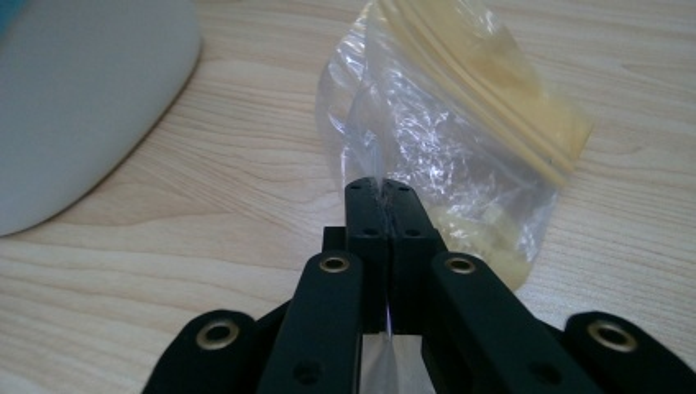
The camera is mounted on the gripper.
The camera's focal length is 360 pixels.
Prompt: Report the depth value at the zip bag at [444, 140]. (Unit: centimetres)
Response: 15.4 centimeters

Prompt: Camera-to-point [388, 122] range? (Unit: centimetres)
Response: 14.9 centimeters

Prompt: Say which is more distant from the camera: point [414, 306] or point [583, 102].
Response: point [583, 102]

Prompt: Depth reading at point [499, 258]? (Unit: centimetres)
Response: 13.0 centimeters

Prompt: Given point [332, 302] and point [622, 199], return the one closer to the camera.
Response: point [332, 302]

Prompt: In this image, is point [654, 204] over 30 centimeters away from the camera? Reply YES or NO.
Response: NO

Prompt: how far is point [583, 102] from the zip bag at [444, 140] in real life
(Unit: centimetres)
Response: 9.4 centimeters

